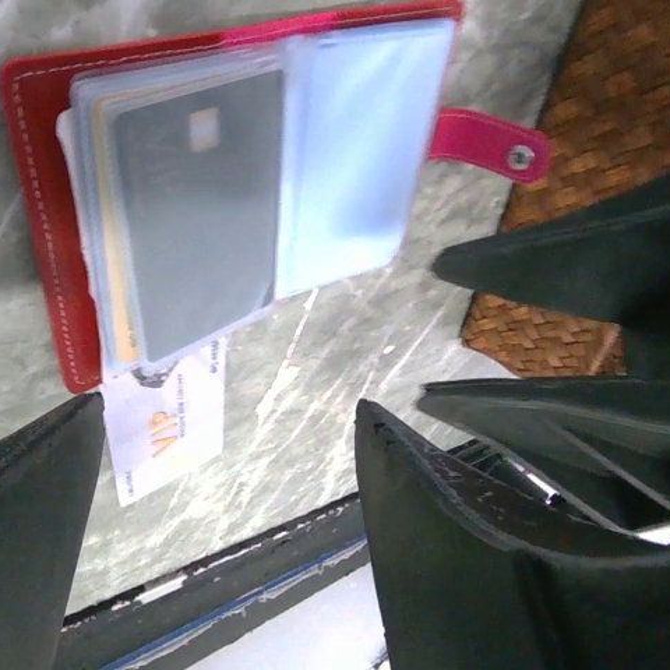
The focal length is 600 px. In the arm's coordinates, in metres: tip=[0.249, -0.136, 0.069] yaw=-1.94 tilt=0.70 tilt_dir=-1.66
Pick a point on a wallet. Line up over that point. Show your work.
Wallet: at (222, 150)
Where the gripper would land: (124, 307)
Error right in the picture ~ 0.036 m
Error up in the picture ~ 0.041 m
Picture right, in the arm's axes = (cos(yaw), sin(yaw)) = (cos(-1.94), sin(-1.94)) = (-0.361, -0.933)
Picture up, in the arm's axes = (-sin(yaw), cos(yaw)) = (0.933, -0.361)
Move = error right * picture right + error up * picture up = 0.036 * (-0.361, -0.933) + 0.041 * (0.933, -0.361) = (0.025, -0.048) m
New position = tip + move = (0.249, -0.136) + (0.025, -0.048) = (0.274, -0.184) m
Distance to move = sqrt(0.025**2 + (-0.048)**2) = 0.054 m
Lined up before moving (within 0.02 m)? 0.054 >= 0.02, so no
